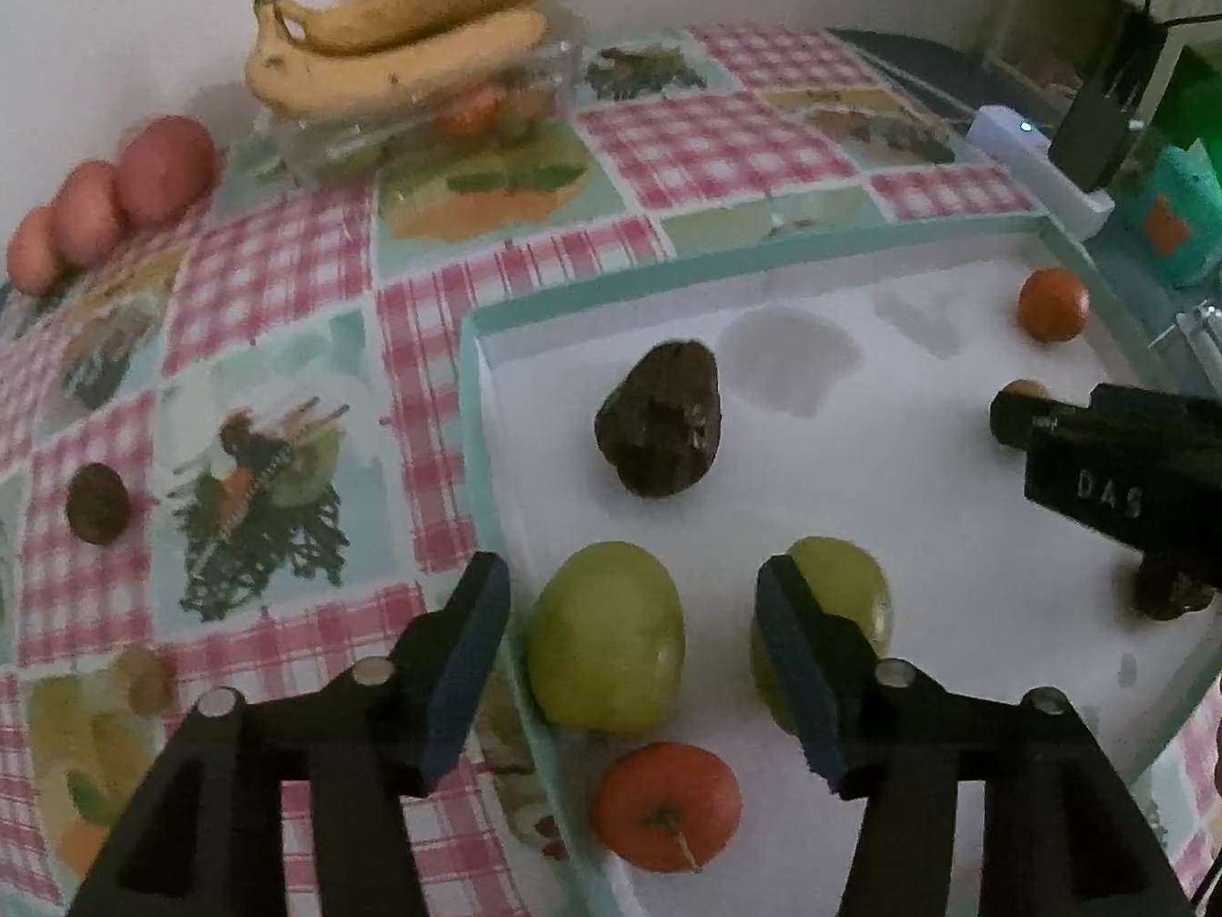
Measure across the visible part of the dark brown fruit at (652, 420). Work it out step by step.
Real span ≈ 3.7 cm
Edges: (595, 426), (720, 414)
Apparent span = √((720 - 595)² + (426 - 414)²) = 126 px
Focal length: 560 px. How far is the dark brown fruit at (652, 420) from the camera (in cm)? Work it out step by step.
Depth = focal length · real span / apparent span = 560 · 3.7 / 126 = 16.4 cm
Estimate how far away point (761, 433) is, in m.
0.188
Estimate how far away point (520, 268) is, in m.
0.224
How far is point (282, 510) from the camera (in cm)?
17.5
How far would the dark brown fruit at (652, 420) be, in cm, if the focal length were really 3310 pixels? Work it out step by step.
Depth = focal length · real span / apparent span = 3310 · 3.7 / 126 = 97.2 cm
